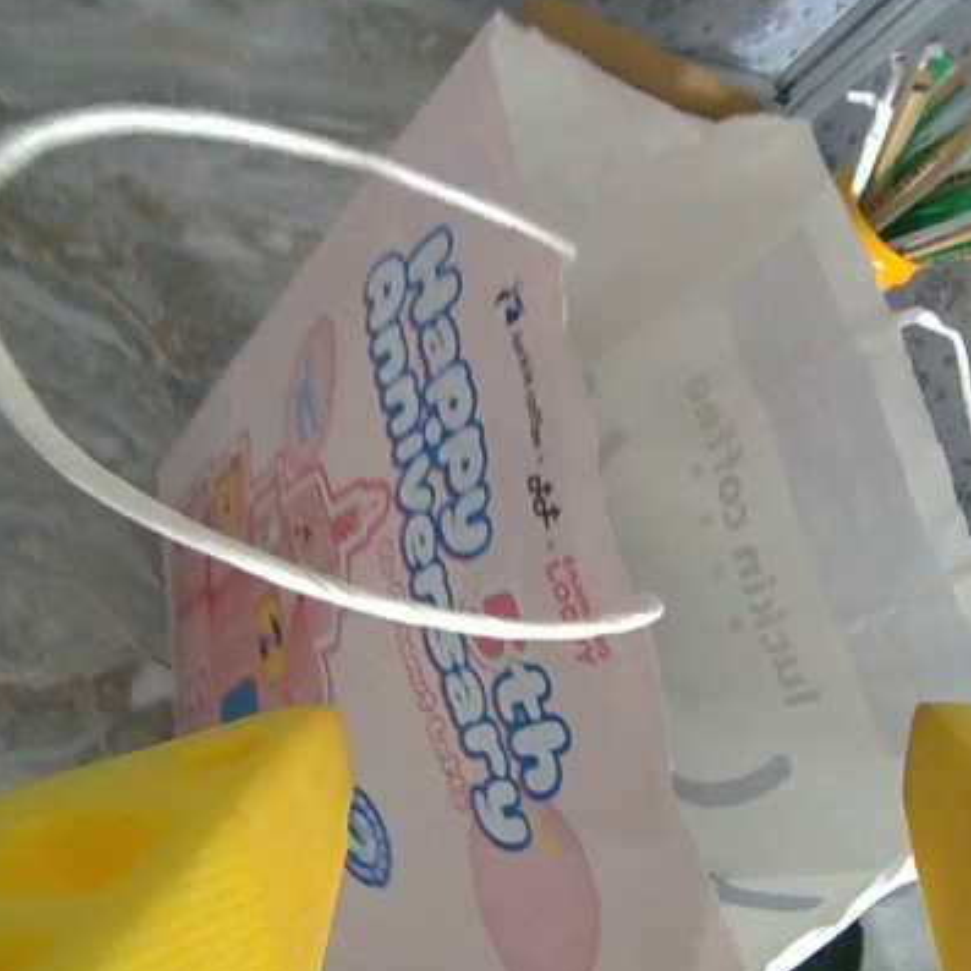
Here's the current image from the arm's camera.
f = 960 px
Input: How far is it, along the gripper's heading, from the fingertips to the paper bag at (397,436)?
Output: 13.8 centimeters
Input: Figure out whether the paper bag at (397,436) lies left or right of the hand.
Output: left
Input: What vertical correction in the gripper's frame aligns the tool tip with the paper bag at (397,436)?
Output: 3.7 centimeters down
